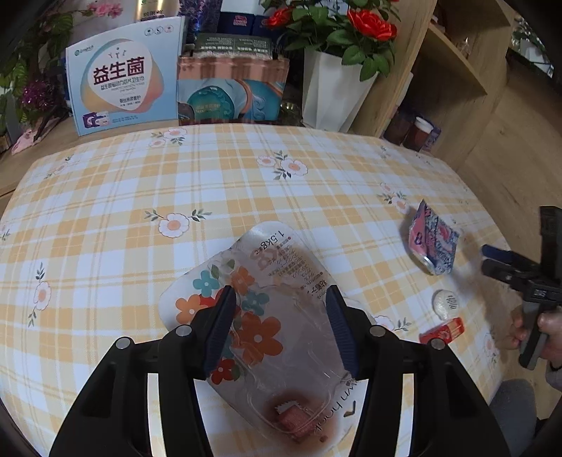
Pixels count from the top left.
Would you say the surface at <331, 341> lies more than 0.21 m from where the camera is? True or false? false
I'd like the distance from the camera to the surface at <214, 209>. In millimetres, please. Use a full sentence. The surface at <214, 209> has a depth from the camera of 212 mm.
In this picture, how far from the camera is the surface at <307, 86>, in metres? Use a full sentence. The surface at <307, 86> lies at roughly 0.398 m from the camera.
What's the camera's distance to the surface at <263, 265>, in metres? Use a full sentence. From where the picture was taken, the surface at <263, 265> is about 0.134 m away.
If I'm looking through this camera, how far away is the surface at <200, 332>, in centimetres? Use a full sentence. The surface at <200, 332> is at a depth of 7.7 cm.
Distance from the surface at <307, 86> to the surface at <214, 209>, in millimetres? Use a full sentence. The 3D distance between the surface at <214, 209> and the surface at <307, 86> comes to 378 mm.
